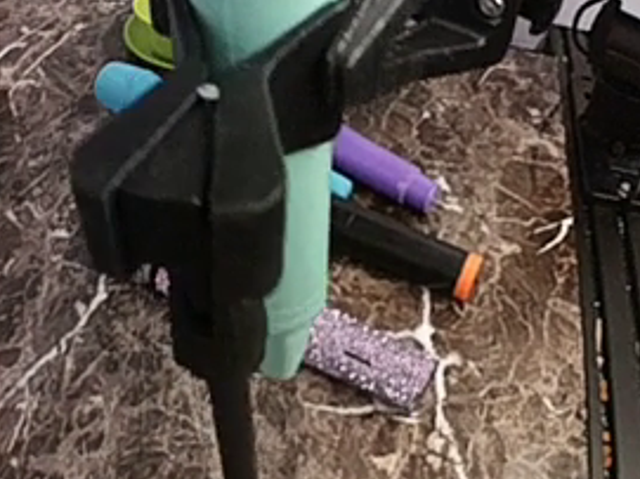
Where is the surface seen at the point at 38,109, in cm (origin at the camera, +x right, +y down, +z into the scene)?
(-24.5, -11.3, 67.3)

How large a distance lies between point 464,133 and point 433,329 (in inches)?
9.10

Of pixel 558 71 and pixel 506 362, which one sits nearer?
pixel 506 362

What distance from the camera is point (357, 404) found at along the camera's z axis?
1.600 feet

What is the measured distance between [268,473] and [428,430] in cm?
10.1

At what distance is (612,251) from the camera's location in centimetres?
60.9

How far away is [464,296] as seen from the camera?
0.543 meters

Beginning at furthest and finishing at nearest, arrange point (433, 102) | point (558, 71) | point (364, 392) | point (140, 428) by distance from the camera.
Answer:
1. point (558, 71)
2. point (433, 102)
3. point (364, 392)
4. point (140, 428)

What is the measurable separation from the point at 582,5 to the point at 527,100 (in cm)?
19.2

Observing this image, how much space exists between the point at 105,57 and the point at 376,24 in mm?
624

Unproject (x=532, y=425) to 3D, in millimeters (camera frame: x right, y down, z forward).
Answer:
(132, 116, 486)

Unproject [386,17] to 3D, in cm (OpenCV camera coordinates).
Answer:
(1.4, -4.7, 16.9)

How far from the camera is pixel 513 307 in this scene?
557 millimetres

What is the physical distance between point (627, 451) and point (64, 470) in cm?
34.0

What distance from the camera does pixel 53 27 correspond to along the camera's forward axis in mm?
773

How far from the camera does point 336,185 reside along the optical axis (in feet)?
1.981

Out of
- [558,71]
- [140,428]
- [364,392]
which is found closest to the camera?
[140,428]

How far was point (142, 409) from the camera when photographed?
1.536 ft

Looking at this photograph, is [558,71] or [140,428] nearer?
[140,428]

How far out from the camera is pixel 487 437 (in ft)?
1.566

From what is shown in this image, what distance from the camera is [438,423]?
1.583 ft

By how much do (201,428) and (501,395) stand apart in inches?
7.43
